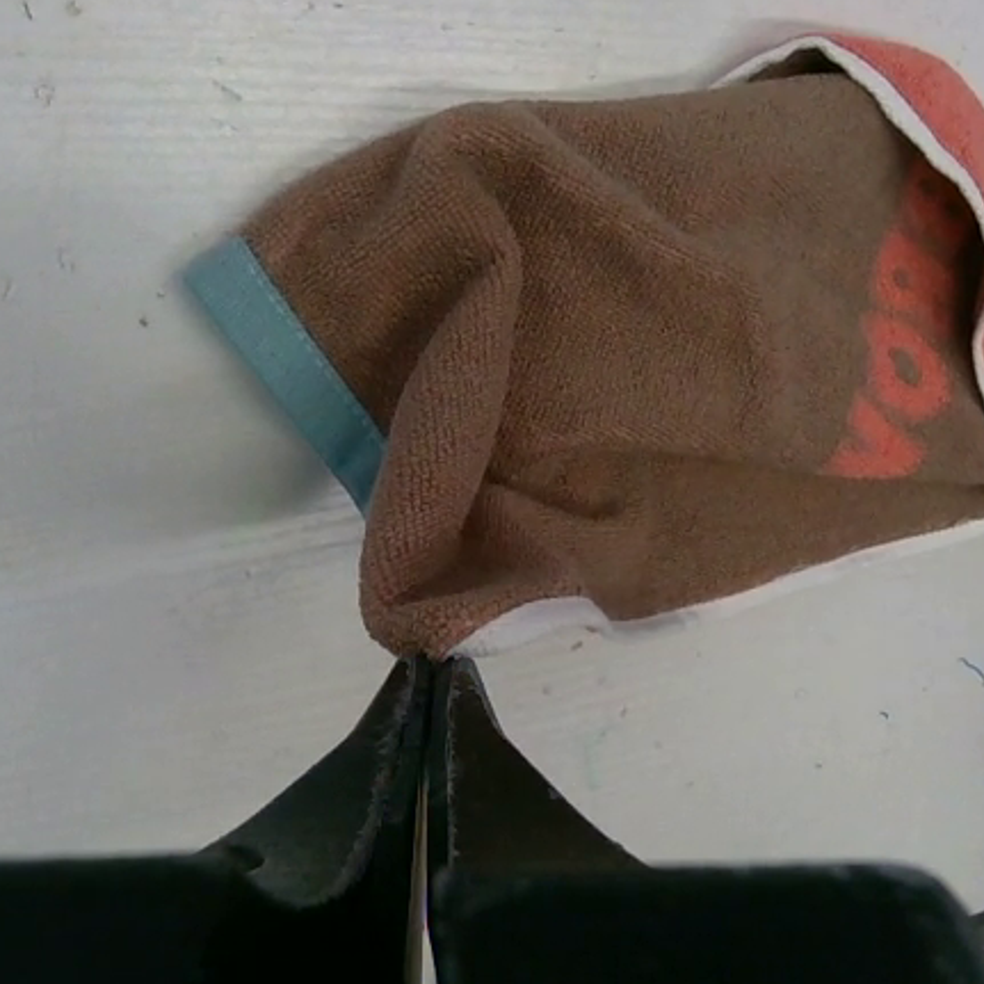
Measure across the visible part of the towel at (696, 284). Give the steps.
True span ≈ 13.6 cm
Opposite edges: (695, 605), (698, 91)
Span in pixels = sqrt((698 - 695)^2 + (605 - 91)^2) = 514 px
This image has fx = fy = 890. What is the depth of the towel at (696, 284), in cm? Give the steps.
Depth = focal length * true span / span in pixels = 890 * 13.6 / 514 = 23.5 cm
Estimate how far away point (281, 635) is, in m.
0.219
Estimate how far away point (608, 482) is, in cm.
23.1
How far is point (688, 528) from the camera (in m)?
0.248
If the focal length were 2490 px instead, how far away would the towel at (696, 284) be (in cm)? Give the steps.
Depth = focal length * true span / span in pixels = 2490 * 13.6 / 514 = 65.9 cm
